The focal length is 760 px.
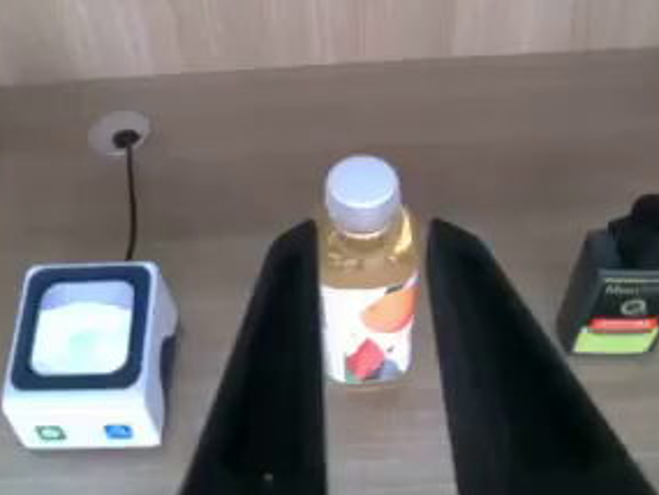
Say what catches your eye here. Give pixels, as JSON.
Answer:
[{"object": "yellow bottle", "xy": [364, 299]}]

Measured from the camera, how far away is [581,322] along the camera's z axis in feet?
1.66

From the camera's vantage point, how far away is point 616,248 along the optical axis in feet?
1.57

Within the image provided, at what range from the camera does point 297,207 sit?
62.3cm

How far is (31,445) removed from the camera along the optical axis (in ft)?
1.56

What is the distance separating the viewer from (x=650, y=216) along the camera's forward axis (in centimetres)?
47.0

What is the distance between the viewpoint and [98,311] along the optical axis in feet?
1.61

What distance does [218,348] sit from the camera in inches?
21.17

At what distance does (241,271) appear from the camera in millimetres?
581
